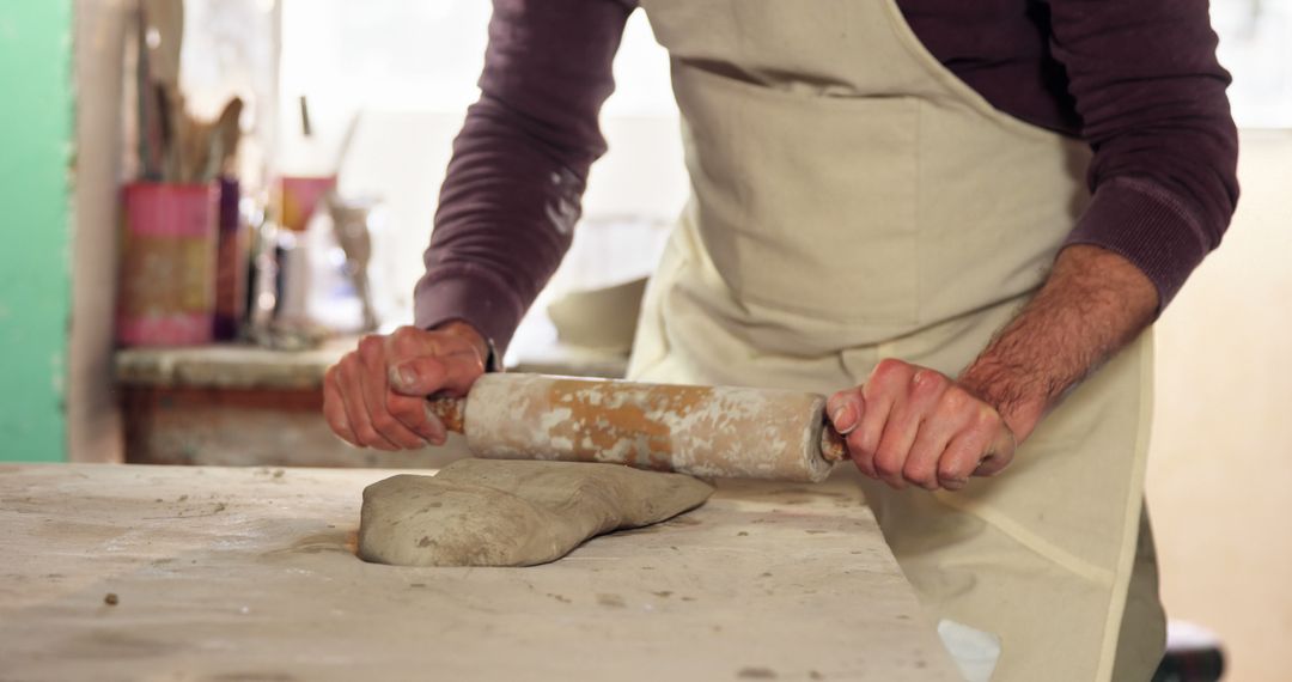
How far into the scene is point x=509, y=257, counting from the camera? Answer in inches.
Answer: 69.5 in, roughly.
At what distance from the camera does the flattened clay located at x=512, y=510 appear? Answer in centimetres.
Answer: Maybe 127.6 cm.
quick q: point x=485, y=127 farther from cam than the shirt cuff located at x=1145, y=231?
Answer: Yes.
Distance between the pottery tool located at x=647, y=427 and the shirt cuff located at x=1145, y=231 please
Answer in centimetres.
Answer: About 37.6 cm apart.
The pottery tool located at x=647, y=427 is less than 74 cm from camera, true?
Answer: No.
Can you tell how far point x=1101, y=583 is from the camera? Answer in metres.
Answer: I'd say 1.529 m.
